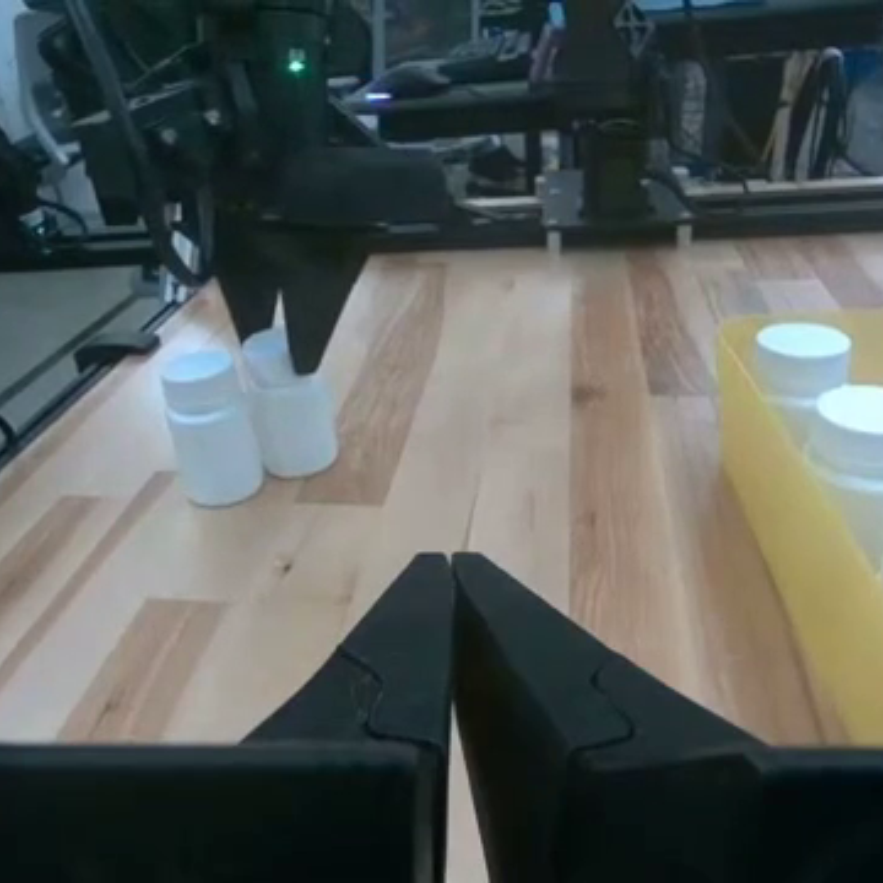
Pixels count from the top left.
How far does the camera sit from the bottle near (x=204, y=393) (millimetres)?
About 370 mm.
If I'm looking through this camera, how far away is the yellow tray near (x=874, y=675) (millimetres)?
218 mm or so.
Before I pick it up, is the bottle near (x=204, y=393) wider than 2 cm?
yes
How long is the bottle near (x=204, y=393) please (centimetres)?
About 7.6 cm.
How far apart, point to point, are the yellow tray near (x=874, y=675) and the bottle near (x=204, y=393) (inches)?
Straight line: 11.0 in.
